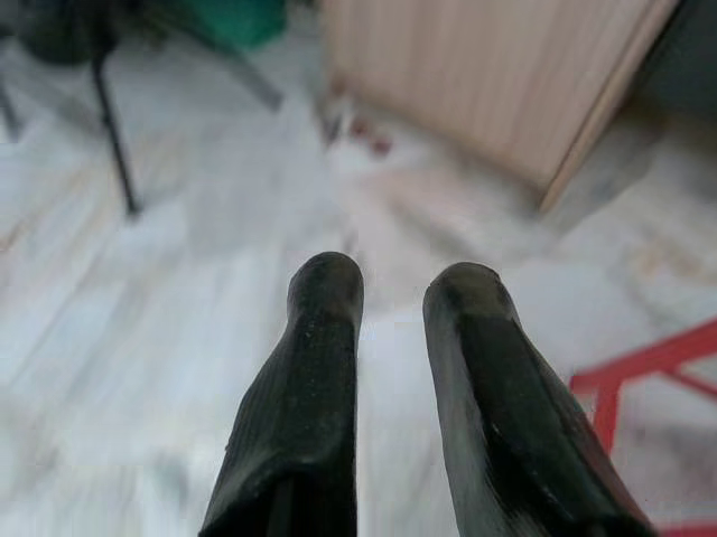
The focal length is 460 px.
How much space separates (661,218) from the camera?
0.909 m

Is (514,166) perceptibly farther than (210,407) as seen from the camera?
Yes

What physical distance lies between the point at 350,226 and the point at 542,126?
385 millimetres

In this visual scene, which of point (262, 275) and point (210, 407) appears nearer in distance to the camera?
point (210, 407)

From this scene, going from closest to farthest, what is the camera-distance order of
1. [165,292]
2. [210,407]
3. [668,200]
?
[210,407] → [165,292] → [668,200]

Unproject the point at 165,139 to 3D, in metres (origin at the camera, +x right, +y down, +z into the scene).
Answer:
(-0.431, -0.280, 0.985)

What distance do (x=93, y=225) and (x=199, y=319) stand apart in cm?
30.9

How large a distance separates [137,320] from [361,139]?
57.9 cm

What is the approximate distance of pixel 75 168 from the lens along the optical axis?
94.1cm

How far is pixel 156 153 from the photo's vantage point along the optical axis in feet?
3.162

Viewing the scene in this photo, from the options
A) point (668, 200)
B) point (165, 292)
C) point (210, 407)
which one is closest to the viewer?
point (210, 407)

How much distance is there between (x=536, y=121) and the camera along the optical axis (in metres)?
0.771

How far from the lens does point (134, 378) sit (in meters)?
0.727

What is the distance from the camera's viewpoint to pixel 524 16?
2.166ft

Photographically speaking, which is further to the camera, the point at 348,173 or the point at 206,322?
the point at 348,173

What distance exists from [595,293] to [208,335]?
69.7 cm

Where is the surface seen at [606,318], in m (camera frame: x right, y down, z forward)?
(0.439, 0.092, 0.807)

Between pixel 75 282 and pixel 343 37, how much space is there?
693 millimetres

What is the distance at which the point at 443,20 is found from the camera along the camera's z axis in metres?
0.752

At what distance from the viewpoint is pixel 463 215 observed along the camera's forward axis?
901 mm

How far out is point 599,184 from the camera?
0.952m

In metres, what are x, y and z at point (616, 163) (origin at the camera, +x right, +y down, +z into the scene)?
(0.556, -0.226, 0.981)

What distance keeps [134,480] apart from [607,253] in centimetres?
89.4
